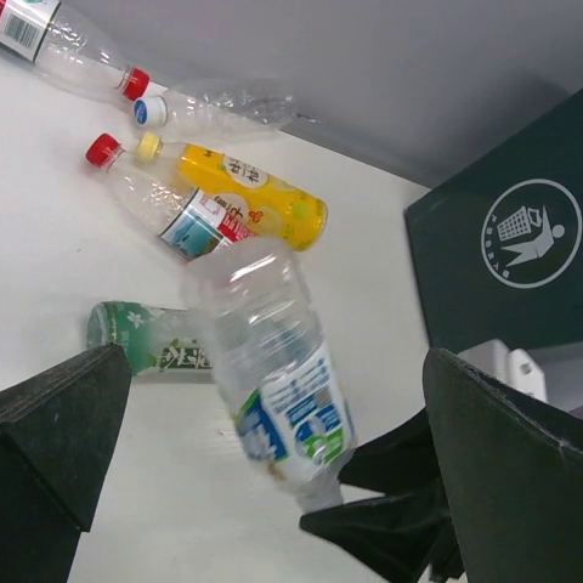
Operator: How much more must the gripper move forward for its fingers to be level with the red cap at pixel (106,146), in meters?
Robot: Approx. 0.338 meters.
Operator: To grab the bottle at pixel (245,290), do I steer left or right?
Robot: I'd say left.
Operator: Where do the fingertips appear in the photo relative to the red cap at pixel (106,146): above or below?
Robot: In the photo, the fingertips are below the red cap at pixel (106,146).
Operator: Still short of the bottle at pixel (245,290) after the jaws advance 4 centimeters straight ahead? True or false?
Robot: True.
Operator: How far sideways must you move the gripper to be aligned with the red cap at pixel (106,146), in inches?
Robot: It's 6.8 inches to the left.
